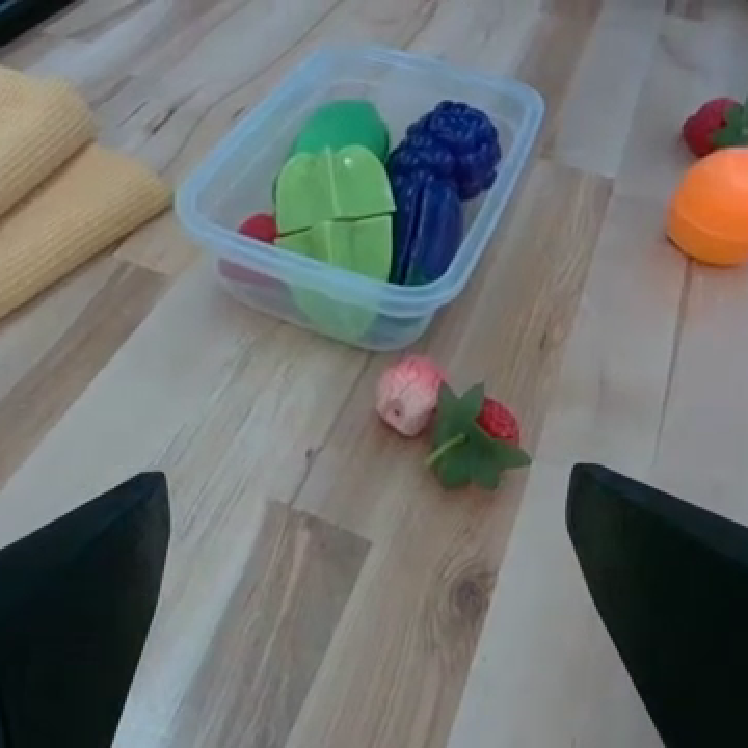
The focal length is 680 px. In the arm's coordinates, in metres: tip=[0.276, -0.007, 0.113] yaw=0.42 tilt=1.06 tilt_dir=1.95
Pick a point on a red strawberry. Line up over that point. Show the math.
Red strawberry: at (497, 422)
Where the gripper would land: (310, 711)
Offset right in the image ~ 0.064 m
Offset up in the image ~ 0.087 m
Image right, in the arm's axes = (cos(yaw), sin(yaw)) = (cos(0.42), sin(0.42)) = (0.913, 0.408)
Image up, in the arm's axes = (-sin(yaw), cos(yaw)) = (-0.408, 0.913)
Move = offset right * image right + offset up * image up = 0.064 * (0.913, 0.408) + 0.087 * (-0.408, 0.913) = (0.023, 0.106) m
New position = tip + move = (0.276, -0.007) + (0.023, 0.106) = (0.299, 0.099) m
Distance to move = sqrt(0.023**2 + 0.106**2) = 0.108 m
Lined up before the move (within 0.02 m)? 0.108 >= 0.02, so no
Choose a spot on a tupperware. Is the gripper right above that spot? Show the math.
Tupperware: at (372, 312)
Where the gripper would land: (310, 711)
Offset right in the image ~ 0.022 m
Offset up in the image ~ 0.132 m
Image right, in the arm's axes = (cos(yaw), sin(yaw)) = (cos(0.42), sin(0.42)) = (0.913, 0.408)
Image up, in the arm's axes = (-sin(yaw), cos(yaw)) = (-0.408, 0.913)
Move = offset right * image right + offset up * image up = 0.022 * (0.913, 0.408) + 0.132 * (-0.408, 0.913) = (-0.034, 0.129) m
New position = tip + move = (0.276, -0.007) + (-0.034, 0.129) = (0.242, 0.122) m
Distance to move = sqrt((-0.034)**2 + 0.129**2) = 0.133 m
Lined up (within 0.02 m)? 0.133 >= 0.02, so no
